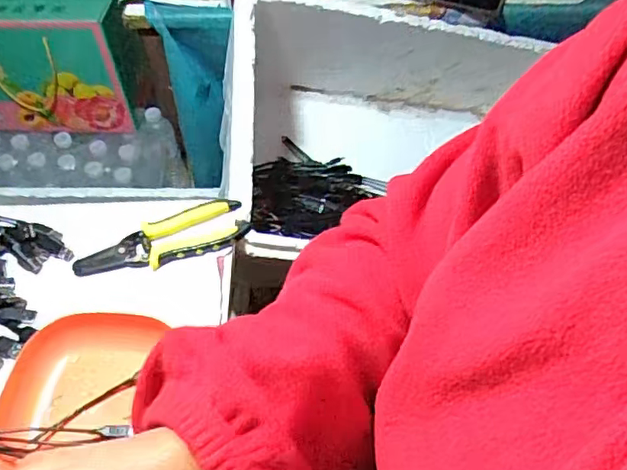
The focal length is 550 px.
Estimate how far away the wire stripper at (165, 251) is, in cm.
54.8
